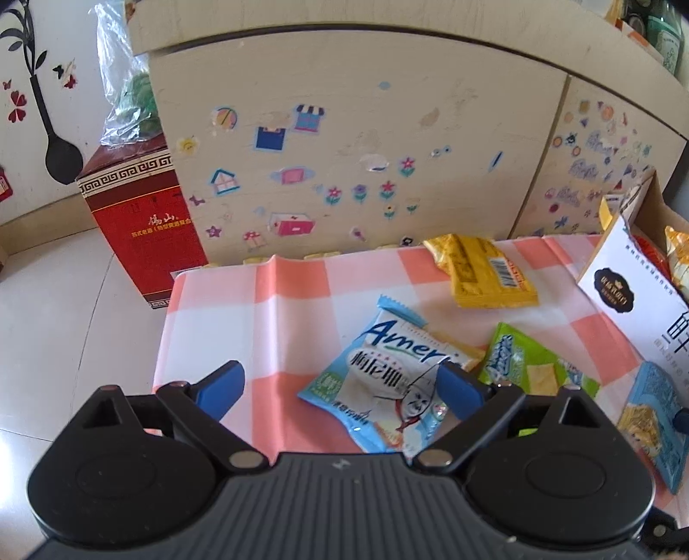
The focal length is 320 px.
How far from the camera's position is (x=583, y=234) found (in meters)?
0.267

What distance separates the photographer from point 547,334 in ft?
0.606

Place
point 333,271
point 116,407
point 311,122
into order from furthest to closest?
1. point 333,271
2. point 311,122
3. point 116,407

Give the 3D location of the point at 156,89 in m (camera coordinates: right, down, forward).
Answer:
(-0.102, -0.111, 0.131)

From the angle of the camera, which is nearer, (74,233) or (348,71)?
(348,71)

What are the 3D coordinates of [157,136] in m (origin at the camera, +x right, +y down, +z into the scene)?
(-0.244, -0.202, 0.341)

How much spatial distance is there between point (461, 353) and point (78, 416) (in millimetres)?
171

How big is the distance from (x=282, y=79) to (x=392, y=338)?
15.2 cm

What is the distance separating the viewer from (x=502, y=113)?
17.0 cm

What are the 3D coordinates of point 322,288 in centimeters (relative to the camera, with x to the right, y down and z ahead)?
(-1.3, 0.0, 21.5)

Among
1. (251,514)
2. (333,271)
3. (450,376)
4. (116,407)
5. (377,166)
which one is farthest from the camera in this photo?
(333,271)

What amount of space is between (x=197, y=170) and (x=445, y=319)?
0.183 metres

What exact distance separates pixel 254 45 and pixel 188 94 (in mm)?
46

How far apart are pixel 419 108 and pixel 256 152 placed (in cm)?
10.1

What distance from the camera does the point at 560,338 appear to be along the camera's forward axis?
18.1 cm

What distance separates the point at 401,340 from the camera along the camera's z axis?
0.165 metres

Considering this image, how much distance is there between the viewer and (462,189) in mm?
218

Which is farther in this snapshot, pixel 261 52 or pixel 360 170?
pixel 360 170

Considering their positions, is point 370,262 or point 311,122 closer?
point 311,122

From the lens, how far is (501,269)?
20.4 cm

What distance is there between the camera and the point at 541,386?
146mm

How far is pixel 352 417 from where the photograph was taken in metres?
0.139

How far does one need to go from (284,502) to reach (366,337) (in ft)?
0.410
